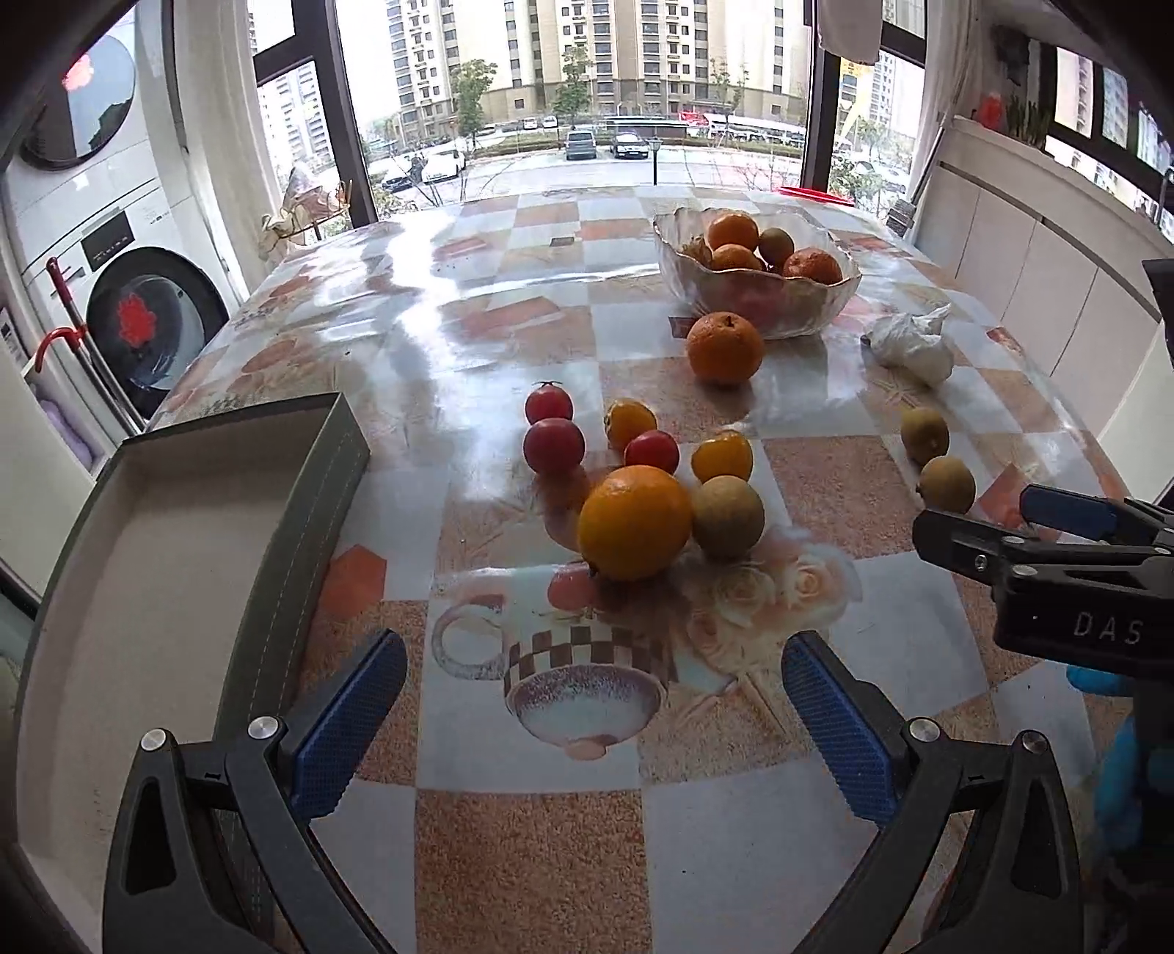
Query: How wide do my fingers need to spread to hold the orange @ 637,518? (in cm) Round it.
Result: 4
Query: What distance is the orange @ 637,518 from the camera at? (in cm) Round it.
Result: 13
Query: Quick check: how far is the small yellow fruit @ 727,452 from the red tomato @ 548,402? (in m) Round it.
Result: 0.07
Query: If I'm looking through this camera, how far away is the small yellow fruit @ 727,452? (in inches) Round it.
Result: 6
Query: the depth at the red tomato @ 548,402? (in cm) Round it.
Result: 18
